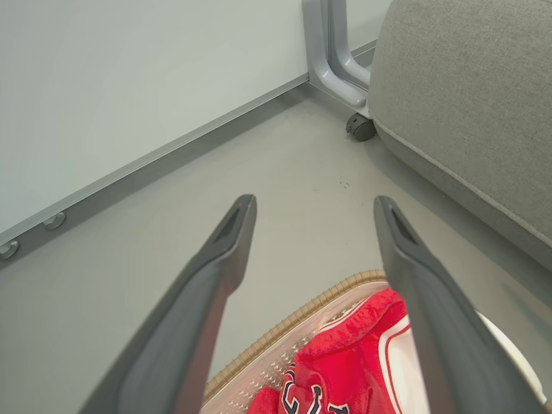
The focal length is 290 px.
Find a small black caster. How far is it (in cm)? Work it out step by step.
Pixel: (360, 128)
Endpoints: (350, 117), (371, 138)
Span in the image = sqrt((371 - 350)^2 + (138 - 117)^2) = 30 px
Physical span ≈ 6.1 cm
Depth = focal length * physical span / span in the image = 290 * 6.1 / 30 = 59.0 cm
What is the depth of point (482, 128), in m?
0.328
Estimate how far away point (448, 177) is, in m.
0.415
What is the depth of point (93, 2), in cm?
35.4
